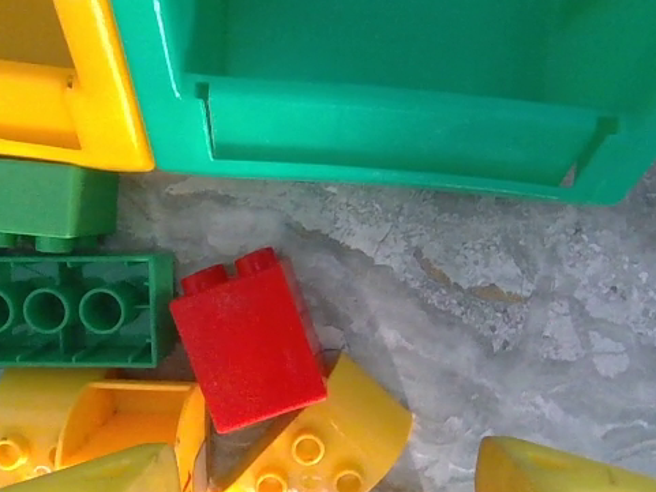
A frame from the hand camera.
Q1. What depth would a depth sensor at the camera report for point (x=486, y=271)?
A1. 17.0 cm.

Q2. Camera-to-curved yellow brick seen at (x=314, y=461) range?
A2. 15.1 cm.

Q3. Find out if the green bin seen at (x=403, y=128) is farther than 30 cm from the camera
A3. No.

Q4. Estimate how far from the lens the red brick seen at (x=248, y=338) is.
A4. 14.0 cm.

